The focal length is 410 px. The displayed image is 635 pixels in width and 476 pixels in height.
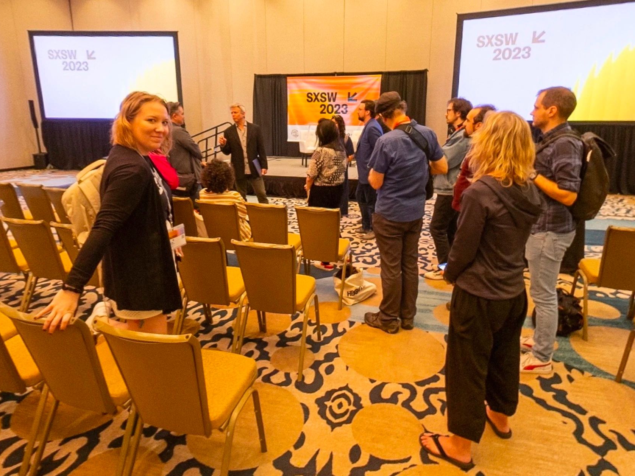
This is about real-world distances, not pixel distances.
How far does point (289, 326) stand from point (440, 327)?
1229 millimetres

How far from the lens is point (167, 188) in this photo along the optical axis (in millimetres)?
2763

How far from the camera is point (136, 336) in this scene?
1.47 metres

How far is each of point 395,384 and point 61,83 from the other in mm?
12660

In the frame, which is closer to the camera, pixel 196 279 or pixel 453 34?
pixel 196 279

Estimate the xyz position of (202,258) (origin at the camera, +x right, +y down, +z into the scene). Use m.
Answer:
(-0.73, 0.13, 2.70)

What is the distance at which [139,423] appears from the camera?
5.95 feet

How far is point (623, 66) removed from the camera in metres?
7.21

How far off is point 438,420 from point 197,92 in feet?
37.9

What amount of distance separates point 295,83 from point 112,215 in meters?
10.0

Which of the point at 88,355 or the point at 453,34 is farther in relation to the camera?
the point at 453,34

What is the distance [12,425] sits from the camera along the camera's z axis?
2361 mm

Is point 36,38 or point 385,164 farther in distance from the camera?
point 36,38

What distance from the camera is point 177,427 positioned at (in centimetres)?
168

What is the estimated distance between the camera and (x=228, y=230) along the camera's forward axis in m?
3.85

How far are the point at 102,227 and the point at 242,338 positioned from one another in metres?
1.38

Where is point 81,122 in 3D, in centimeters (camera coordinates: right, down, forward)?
(-652, -321, 1185)

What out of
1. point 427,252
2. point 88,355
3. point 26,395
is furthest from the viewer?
point 427,252

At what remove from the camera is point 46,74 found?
37.6ft

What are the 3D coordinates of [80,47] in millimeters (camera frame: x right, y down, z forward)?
(-6145, -4975, 11160)

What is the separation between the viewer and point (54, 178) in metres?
10.6

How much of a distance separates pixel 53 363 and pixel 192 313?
1857 mm

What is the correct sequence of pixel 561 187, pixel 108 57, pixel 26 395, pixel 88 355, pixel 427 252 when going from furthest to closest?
pixel 108 57
pixel 427 252
pixel 26 395
pixel 561 187
pixel 88 355
